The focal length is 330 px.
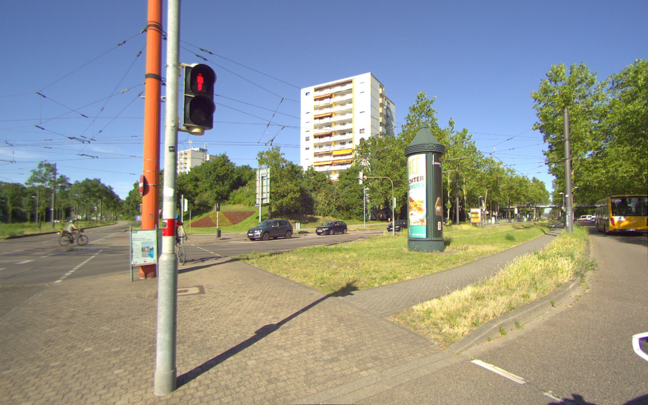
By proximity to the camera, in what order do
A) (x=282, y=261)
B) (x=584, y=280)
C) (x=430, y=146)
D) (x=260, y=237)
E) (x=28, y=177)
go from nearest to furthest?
1. (x=584, y=280)
2. (x=282, y=261)
3. (x=430, y=146)
4. (x=260, y=237)
5. (x=28, y=177)

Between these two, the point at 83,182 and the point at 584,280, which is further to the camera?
the point at 83,182

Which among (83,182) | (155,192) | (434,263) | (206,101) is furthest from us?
(83,182)

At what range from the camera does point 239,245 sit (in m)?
19.5

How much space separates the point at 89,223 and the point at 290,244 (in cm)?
5993

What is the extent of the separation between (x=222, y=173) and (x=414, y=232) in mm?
54692

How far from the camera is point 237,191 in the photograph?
63208mm

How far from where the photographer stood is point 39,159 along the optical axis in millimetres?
38521

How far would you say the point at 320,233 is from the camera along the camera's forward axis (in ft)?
106

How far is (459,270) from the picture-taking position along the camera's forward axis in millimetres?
8482

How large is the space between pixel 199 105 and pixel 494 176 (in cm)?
6436

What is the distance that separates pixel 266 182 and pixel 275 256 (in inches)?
791

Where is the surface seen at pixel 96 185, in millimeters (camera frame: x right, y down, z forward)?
(-45155, -3651, 65296)

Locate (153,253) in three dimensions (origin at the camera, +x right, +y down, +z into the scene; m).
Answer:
(-4.67, 1.27, 8.99)

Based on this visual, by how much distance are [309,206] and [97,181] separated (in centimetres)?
4346

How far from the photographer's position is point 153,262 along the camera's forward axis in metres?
9.12

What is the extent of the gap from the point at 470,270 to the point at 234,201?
58.9 metres

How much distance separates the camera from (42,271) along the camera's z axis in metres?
10.3

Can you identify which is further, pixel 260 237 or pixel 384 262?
pixel 260 237

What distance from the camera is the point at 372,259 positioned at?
37.3 ft

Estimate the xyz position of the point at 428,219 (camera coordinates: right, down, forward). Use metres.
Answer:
(4.24, 0.59, 13.81)

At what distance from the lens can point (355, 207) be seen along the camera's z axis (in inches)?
2608

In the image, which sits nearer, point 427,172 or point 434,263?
point 434,263
